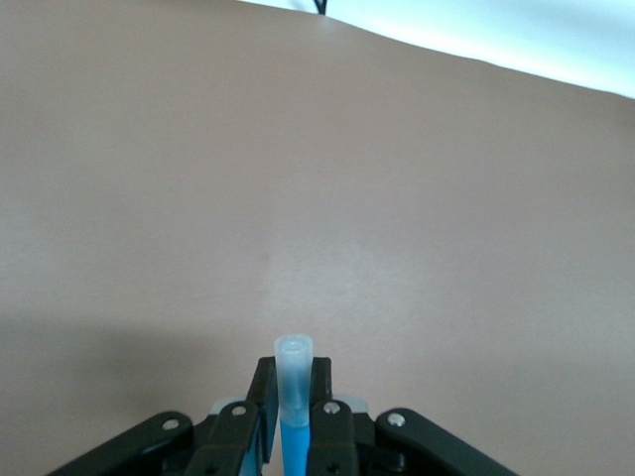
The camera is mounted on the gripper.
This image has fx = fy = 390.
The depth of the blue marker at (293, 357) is 0.149 metres.
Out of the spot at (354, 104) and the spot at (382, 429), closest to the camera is the spot at (382, 429).
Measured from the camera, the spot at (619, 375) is 0.428 metres away.
